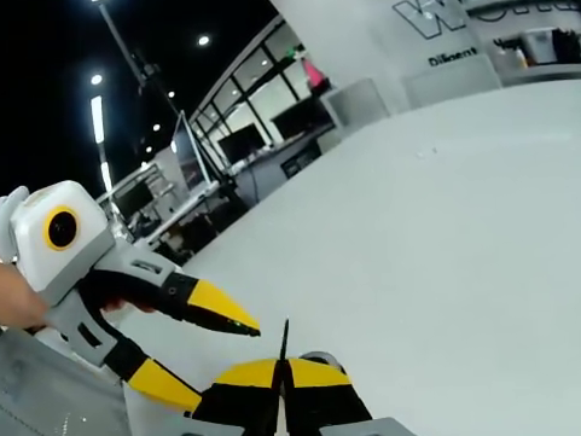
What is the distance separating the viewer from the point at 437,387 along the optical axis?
9.9cm

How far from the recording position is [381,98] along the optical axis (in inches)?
59.95

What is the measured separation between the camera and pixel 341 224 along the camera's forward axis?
34.5cm

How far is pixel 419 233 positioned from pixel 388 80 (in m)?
2.30

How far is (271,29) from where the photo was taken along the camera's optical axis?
2738mm

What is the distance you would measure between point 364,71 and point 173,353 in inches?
97.74

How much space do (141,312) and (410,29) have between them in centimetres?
265.0

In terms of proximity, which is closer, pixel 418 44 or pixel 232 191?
pixel 232 191

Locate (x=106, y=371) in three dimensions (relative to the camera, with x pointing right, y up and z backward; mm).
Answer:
(-101, -84, -95)

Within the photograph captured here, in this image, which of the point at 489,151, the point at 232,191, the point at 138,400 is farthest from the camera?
the point at 232,191

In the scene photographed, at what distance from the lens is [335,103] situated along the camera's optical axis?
165.3cm

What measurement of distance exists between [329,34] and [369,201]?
235.1cm

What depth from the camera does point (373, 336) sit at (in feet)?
0.52

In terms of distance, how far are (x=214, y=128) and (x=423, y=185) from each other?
4947 millimetres

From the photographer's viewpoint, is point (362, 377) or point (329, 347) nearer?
point (362, 377)

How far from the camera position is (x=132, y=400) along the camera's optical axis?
7.73 inches

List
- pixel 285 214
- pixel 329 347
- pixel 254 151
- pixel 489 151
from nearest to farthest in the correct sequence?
pixel 329 347 < pixel 489 151 < pixel 285 214 < pixel 254 151

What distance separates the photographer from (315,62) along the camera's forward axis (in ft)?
7.27

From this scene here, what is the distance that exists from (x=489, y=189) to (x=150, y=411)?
433mm

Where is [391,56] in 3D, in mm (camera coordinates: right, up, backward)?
(925, 1477, -1847)

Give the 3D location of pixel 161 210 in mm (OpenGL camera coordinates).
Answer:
(-2247, 146, -4052)

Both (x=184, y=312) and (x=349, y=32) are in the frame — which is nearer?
(x=184, y=312)

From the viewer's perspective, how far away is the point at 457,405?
8.3 centimetres
